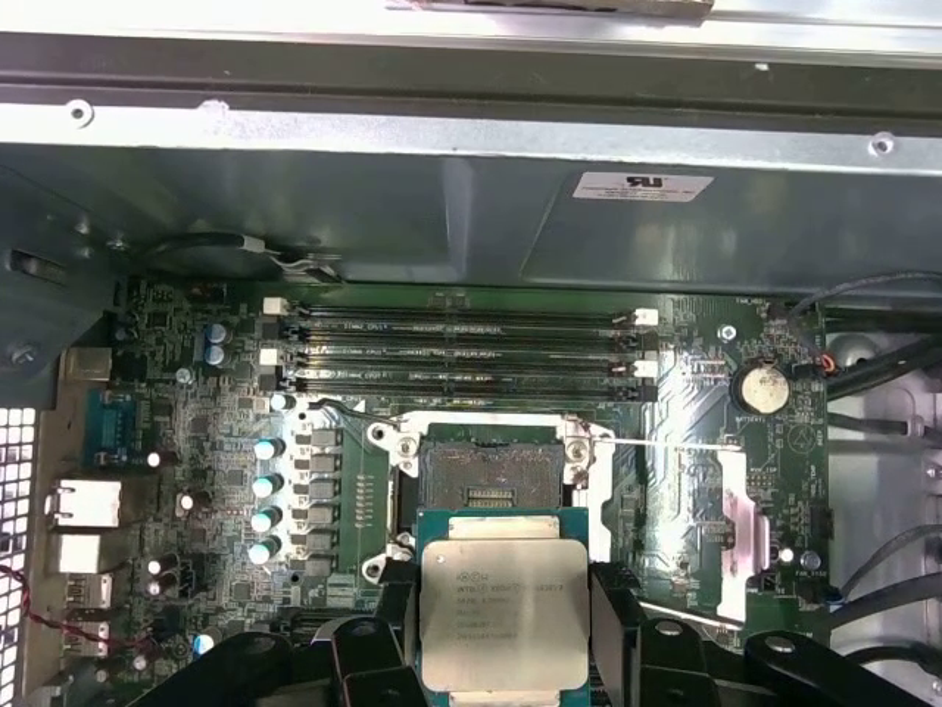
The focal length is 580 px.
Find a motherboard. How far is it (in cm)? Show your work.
Pixel: (292, 420)
Edges: (121, 491), (826, 491)
Size in the image = 826 − 121 = 705 px
Real size ≈ 28.5 cm
Distance from the camera = focal length × real size ÷ size in the image = 580 × 28.5 ÷ 705 = 23.4 cm
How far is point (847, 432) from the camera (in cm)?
26.2
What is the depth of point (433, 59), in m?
0.098
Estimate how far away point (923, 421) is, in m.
0.259
